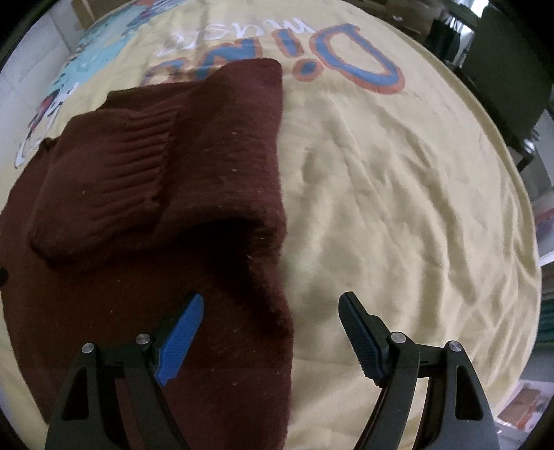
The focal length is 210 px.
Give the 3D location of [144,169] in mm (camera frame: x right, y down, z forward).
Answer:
(-93, -48, 129)

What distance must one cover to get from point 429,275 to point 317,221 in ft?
0.312

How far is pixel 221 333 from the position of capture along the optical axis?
0.114 metres

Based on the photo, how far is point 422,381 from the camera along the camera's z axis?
105mm

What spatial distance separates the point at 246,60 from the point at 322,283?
19.1 centimetres

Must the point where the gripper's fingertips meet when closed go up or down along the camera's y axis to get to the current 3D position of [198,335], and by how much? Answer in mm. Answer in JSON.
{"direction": "down", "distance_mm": 24}

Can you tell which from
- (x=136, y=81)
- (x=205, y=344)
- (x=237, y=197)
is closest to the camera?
(x=237, y=197)

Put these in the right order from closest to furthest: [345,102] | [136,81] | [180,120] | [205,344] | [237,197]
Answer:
[237,197]
[205,344]
[180,120]
[345,102]
[136,81]

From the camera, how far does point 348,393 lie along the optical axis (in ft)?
0.364

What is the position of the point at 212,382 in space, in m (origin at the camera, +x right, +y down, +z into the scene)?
(-0.037, 0.090, 0.105)

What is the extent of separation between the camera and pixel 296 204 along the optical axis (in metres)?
0.142

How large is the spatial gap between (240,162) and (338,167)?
0.263ft

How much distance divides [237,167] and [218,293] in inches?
2.83

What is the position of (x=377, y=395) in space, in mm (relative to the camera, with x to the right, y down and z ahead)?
(76, 115, 109)

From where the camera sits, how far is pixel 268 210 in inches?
3.69

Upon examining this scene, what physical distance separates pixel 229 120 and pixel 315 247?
0.313 feet

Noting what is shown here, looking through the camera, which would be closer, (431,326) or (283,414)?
(283,414)

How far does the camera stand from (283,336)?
0.115 metres

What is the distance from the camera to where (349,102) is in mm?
165

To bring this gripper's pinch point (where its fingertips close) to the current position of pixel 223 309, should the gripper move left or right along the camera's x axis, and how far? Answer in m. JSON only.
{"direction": "left", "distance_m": 0.030}

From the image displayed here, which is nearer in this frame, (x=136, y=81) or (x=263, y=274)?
(x=263, y=274)

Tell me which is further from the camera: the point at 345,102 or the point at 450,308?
the point at 345,102

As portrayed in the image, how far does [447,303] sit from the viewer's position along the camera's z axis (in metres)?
0.118

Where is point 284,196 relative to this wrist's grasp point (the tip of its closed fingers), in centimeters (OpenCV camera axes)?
(0.7, -6.3, 1.4)

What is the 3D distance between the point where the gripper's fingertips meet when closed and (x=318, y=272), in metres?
0.031

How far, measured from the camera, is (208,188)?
97 mm
